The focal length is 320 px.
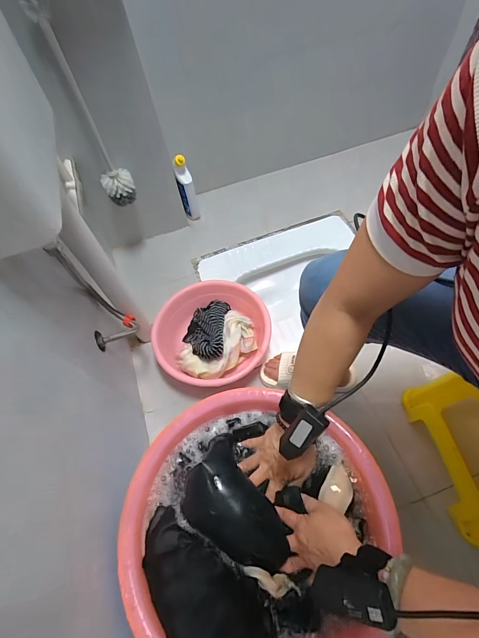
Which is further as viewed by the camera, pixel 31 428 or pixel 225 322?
pixel 225 322

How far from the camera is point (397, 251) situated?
0.271 meters

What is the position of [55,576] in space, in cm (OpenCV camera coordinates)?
(-32.2, 45.0, 56.2)

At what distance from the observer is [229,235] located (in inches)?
50.17

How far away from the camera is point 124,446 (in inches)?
28.89

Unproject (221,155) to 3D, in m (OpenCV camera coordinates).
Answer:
(-0.058, -0.539, 1.060)

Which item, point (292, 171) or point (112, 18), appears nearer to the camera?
point (112, 18)

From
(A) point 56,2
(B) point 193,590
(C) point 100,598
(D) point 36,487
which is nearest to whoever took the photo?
(B) point 193,590

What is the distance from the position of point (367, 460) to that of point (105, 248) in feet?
3.281

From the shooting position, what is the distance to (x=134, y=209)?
1.046 metres

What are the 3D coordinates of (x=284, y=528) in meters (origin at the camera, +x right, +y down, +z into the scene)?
(0.060, 0.282, 0.429)

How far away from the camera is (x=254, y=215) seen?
127.9cm

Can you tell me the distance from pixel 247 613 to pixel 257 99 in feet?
3.437

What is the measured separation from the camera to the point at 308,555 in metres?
0.387

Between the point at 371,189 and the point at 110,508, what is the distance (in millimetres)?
1421

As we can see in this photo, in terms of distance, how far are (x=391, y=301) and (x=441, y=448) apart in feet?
1.627

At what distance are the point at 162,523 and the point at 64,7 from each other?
1027 millimetres

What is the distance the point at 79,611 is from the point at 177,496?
1.019 ft

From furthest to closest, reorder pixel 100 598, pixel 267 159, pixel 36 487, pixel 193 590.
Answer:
pixel 267 159
pixel 36 487
pixel 100 598
pixel 193 590

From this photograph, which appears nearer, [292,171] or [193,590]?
[193,590]

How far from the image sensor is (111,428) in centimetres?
73.0

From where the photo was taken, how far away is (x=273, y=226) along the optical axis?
52.87 inches

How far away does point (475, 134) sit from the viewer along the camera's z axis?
0.618ft
